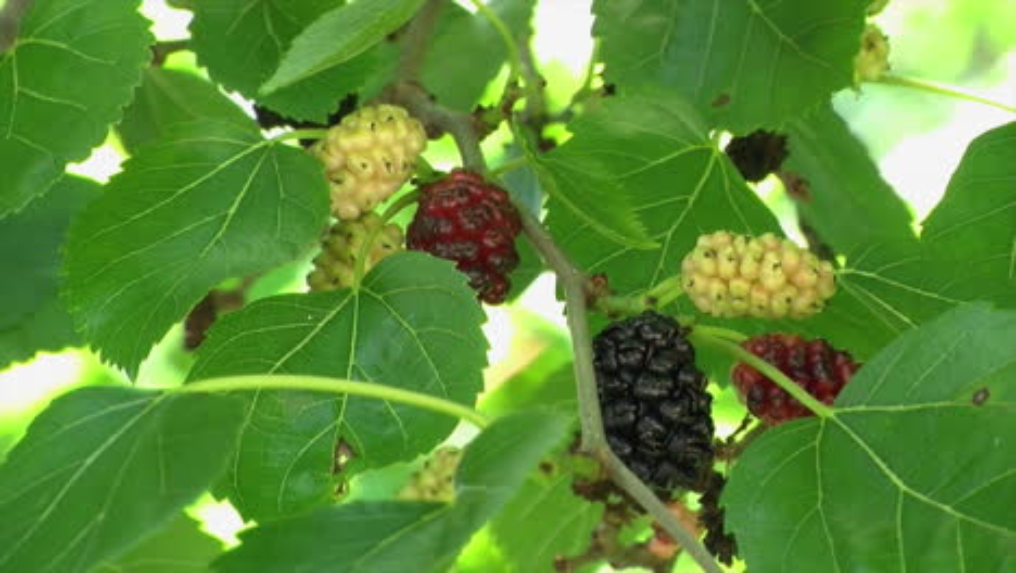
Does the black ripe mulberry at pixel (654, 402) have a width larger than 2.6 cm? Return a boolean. false
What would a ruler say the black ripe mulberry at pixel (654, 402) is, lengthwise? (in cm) roughly 2 cm
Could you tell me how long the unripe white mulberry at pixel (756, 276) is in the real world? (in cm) roughly 2 cm
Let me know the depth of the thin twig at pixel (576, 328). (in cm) roughly 42 cm
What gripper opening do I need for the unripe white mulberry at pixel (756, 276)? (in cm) roughly 1 cm
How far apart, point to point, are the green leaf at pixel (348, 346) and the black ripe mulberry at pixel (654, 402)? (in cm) roughly 5 cm
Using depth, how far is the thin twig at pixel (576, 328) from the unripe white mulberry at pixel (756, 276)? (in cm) roughly 3 cm
